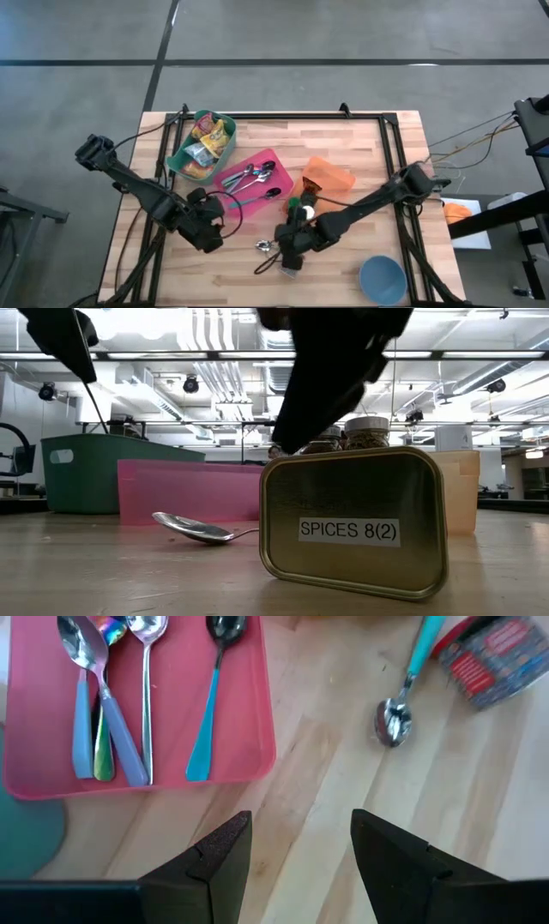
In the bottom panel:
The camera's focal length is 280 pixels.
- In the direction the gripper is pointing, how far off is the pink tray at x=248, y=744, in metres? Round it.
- I'd say 0.16 m.
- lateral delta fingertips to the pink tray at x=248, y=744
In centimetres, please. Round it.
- 4 cm left.
